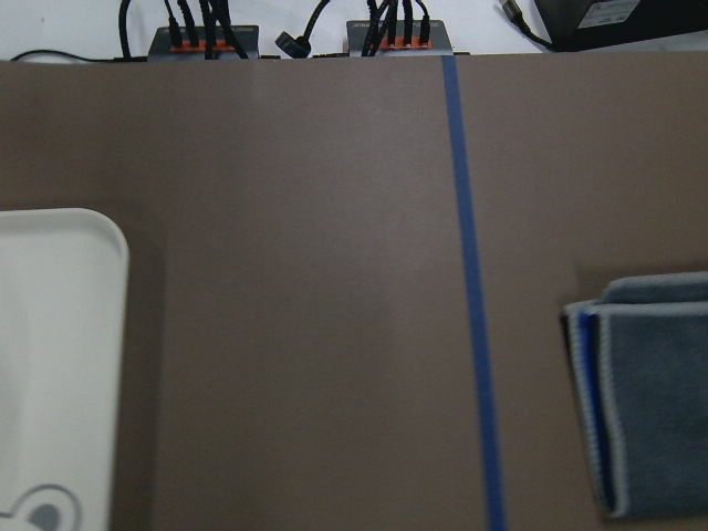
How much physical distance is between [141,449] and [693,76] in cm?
44.5

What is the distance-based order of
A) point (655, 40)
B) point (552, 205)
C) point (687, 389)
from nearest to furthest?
point (687, 389), point (552, 205), point (655, 40)

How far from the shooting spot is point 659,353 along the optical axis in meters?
0.30

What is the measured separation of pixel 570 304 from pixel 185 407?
0.23m

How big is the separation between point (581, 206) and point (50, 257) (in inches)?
13.12

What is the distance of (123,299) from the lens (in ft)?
0.96

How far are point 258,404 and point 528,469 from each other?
0.16m

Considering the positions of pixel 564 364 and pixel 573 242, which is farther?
pixel 573 242

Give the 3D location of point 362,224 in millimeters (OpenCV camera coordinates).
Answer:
(4, -25, 324)

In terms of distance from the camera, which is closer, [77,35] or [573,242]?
[573,242]

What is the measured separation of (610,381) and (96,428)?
287 millimetres

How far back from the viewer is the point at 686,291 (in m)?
0.31

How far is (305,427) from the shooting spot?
0.29 m

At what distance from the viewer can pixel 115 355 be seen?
28.6cm

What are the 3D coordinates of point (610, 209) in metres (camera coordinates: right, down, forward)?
(0.167, -0.036, 0.336)

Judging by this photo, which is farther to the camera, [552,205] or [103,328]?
[552,205]

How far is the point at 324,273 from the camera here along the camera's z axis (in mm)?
313

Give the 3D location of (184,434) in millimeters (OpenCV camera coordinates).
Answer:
(-94, 94, 282)

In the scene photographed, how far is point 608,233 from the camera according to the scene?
1.084 ft

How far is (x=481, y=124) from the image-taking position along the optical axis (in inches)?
13.81

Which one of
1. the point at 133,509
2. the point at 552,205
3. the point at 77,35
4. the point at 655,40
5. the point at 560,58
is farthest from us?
the point at 655,40

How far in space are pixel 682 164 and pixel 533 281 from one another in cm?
14.1

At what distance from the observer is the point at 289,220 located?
0.32 m
